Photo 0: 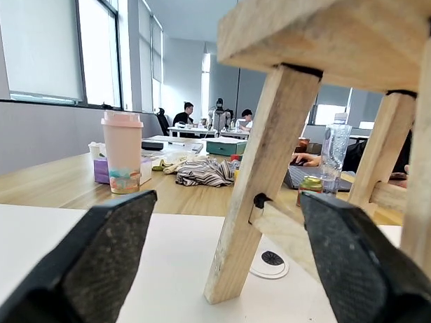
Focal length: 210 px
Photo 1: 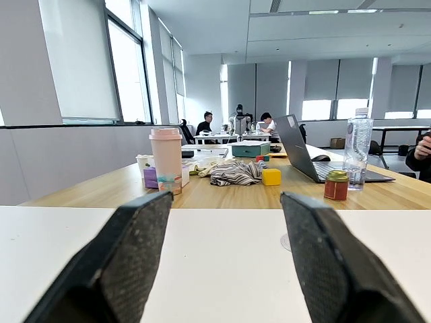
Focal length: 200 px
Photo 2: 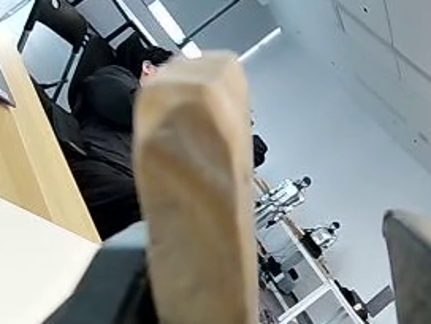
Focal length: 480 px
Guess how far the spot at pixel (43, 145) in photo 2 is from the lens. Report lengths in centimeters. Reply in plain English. Somewhere near 74.8 cm.
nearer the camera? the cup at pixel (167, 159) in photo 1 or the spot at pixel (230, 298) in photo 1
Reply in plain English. The spot at pixel (230, 298) in photo 1, it seems.
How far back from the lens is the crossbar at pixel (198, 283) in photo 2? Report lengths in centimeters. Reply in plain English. Around 6.7 cm.
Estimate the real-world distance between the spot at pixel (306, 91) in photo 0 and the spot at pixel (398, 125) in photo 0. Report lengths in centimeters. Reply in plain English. Around 11.5 cm, point to point.
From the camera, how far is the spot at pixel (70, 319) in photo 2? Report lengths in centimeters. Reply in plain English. 6.5 cm from the camera.
